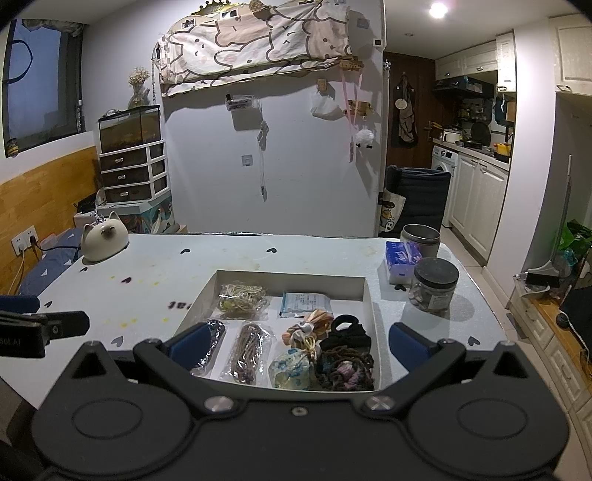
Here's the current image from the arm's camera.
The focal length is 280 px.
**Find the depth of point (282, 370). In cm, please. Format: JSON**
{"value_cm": 35.4}

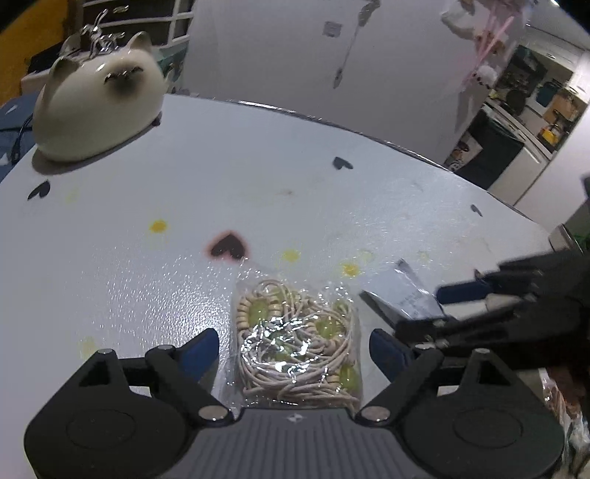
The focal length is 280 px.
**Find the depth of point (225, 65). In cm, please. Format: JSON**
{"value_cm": 76.4}

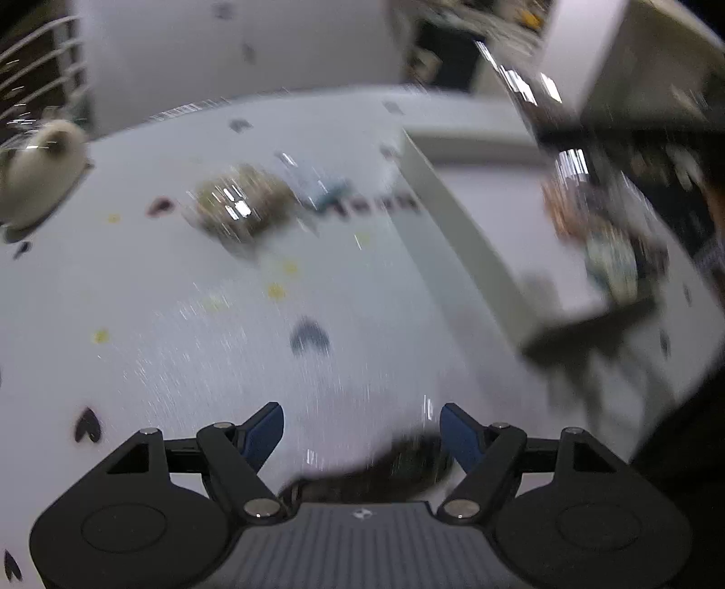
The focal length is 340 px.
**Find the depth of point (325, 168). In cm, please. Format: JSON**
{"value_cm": 36.3}

